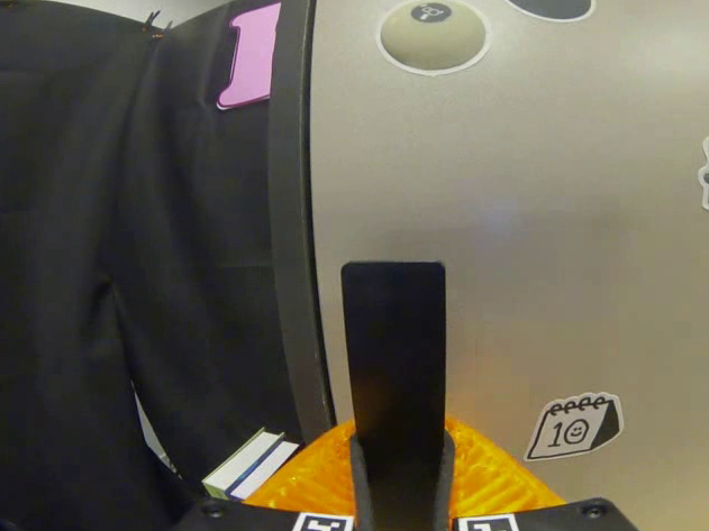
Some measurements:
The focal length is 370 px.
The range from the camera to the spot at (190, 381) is 21.7 in.
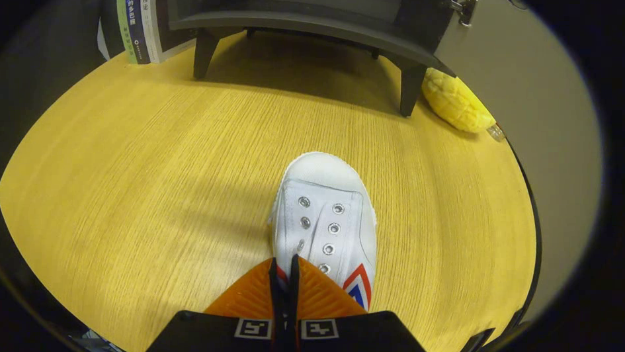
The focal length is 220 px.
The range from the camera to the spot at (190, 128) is 8.7 in.
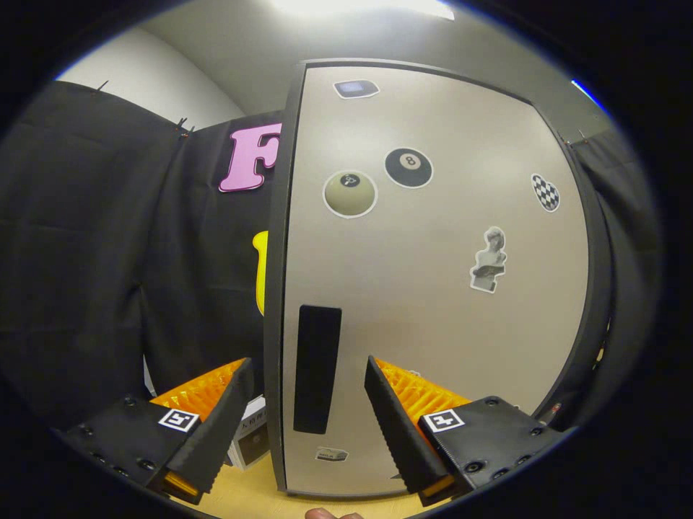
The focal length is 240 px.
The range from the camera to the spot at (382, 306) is 7.3 in.
